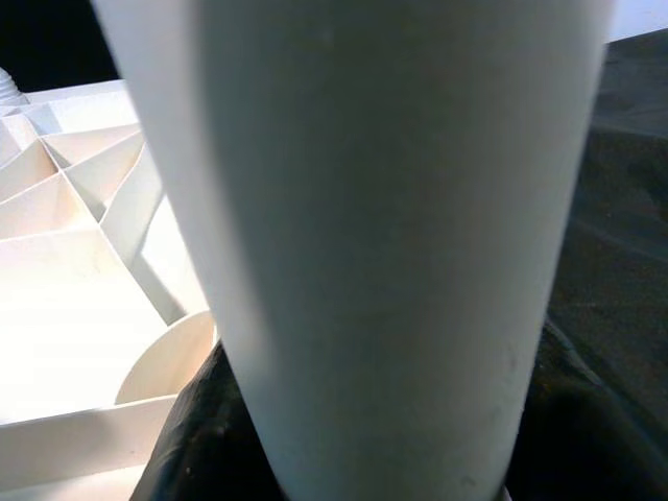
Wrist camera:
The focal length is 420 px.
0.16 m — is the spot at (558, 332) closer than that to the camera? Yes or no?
Yes.
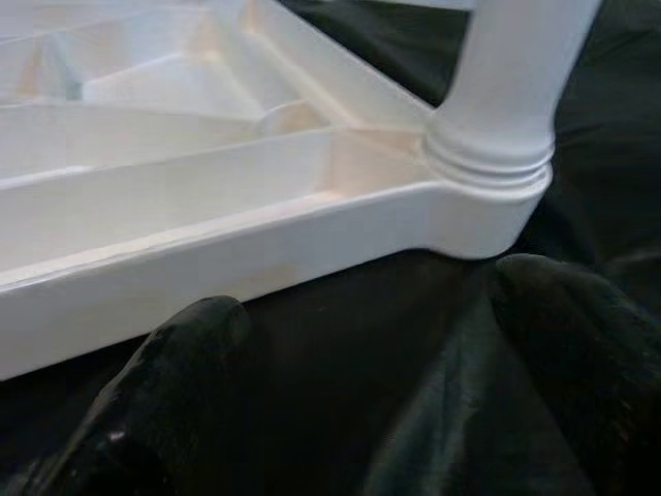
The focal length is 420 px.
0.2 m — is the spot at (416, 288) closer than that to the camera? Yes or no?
Yes.
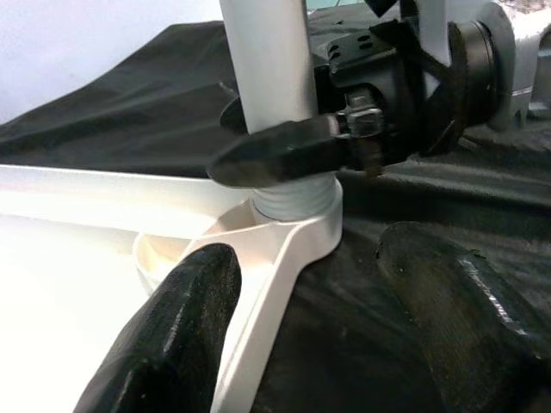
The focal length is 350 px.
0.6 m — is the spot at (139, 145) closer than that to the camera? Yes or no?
Yes.
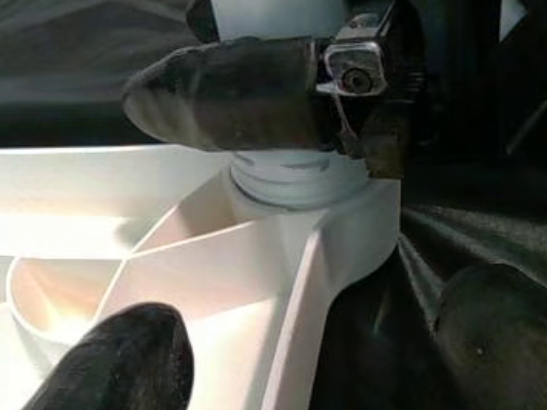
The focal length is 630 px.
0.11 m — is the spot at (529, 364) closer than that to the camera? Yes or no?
Yes.
